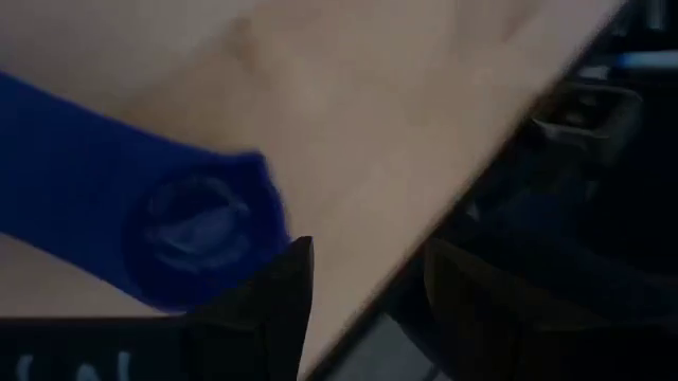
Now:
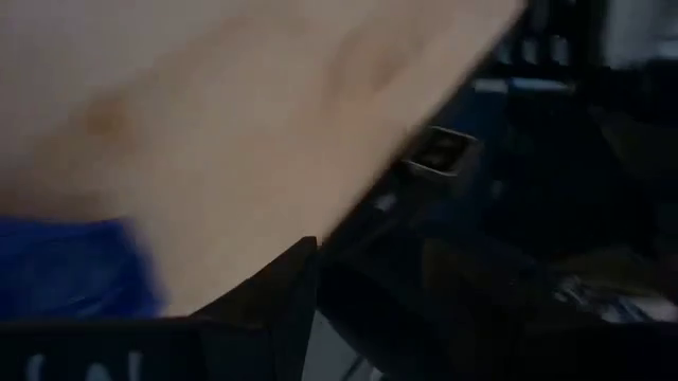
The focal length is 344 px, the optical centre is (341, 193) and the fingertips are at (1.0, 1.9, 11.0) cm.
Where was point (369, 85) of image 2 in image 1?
[494, 36]
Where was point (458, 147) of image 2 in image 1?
[604, 107]
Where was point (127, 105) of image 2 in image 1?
[260, 32]
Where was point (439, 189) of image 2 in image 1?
[582, 155]
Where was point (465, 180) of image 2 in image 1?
[617, 142]
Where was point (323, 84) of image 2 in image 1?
[449, 30]
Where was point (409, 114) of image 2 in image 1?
[536, 75]
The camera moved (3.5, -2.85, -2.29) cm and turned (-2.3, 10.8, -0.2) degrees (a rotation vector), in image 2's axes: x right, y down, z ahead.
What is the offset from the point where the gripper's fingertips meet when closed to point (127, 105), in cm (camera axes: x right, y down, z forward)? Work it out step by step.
Same point in image 1: (260, 32)
Lens distortion: small
Without the rotation = (260, 32) rotated by (2.3, -10.8, 0.2) degrees = (186, 3)
Parallax in y = 3 - 105 = -102 px
Pixels from centre = 3 - 193 = -190 px
Depth = (focal length × move down - pixels from centre × move ahead) / parallax = (344 × (-2.85) - (-190) × (-2.29)) / (-102) = (-980.4 - 435.1) / (-102) = -1415.5 / (-102) = 13.9 cm
Right of the camera = (x - centre x) × depth / focal length = (127 - 341) × 13.9 / 344 = -8.6 cm
Down from the camera = (y - centre y) × depth / focal length = (105 - 193) × 13.9 / 344 = -3.6 cm
Offset = (right, down, depth) - fingertips = (-8.6, -3.6, 13.9) - (1.0, 1.9, 11.0) = (-9.6, -5.5, 2.9) cm
If I closed now, would that point be between the fingertips? no
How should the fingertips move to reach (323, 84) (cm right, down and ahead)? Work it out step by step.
Same point in image 1: (449, 30)
Lens distortion: small
Without the rotation = (449, 30) rotated by (2.3, -10.8, 0.2) degrees = (383, 20)
Parallax in y = 20 - 84 = -64 px
Pixels from centre = 20 - 193 = -173 px
Depth = (focal length × move down - pixels from centre × move ahead) / parallax = (344 × (-2.85) - (-173) × (-2.29)) / (-64) = (-980.4 - 396.17) / (-64) = -1376.57 / (-64) = 21.5 cm
Right of the camera = (x - centre x) × depth / focal length = (323 - 341) × 21.5 / 344 = -1.1 cm
Down from the camera = (y - centre y) × depth / focal length = (84 - 193) × 21.5 / 344 = -6.8 cm
Offset = (right, down, depth) - fingertips = (-1.1, -6.8, 21.5) - (1.0, 1.9, 11.0) = (-2.1, -8.7, 10.5) cm
If I closed now, would that point be between the fingertips? no
